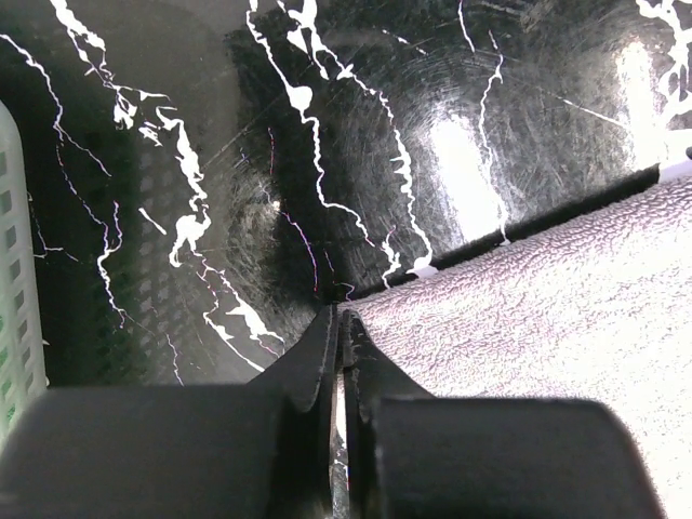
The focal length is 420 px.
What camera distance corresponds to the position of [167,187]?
0.444 ft

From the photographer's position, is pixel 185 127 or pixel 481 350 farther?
pixel 481 350

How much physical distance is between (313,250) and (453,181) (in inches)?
2.03

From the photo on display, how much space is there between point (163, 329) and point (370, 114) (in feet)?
0.351

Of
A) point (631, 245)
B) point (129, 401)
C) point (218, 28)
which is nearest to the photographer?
point (129, 401)

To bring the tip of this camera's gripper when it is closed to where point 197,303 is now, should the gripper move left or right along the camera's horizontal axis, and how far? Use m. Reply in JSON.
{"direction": "left", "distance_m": 0.053}

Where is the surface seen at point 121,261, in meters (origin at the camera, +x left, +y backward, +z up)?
(0.079, -0.146, 0.001)

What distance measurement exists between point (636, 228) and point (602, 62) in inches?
2.17

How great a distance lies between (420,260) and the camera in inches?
5.75

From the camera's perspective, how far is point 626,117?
0.127m

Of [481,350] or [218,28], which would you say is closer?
[218,28]

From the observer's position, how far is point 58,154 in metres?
0.131

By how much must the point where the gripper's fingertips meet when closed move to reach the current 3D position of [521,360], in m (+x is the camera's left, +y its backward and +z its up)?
(-0.068, -0.010, -0.018)

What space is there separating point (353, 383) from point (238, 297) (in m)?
0.082

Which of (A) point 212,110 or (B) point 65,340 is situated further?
(B) point 65,340

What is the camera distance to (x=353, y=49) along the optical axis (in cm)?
11.9

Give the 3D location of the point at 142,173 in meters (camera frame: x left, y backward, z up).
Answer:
(0.065, -0.133, 0.029)

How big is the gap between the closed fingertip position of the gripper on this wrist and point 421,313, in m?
0.029

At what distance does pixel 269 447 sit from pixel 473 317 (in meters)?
0.129

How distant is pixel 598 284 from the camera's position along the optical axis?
148mm

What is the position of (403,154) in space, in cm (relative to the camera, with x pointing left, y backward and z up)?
(-1.8, -13.1, 3.4)

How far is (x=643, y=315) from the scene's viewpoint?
15.2 centimetres

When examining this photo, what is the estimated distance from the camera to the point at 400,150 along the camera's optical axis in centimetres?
13.1

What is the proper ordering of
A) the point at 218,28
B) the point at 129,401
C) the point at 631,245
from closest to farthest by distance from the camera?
the point at 129,401 → the point at 218,28 → the point at 631,245

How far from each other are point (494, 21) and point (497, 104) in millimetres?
22

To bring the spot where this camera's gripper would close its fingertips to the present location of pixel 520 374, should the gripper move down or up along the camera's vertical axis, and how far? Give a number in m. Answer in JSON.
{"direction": "down", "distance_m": 0.023}

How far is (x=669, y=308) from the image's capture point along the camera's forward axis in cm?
15.0
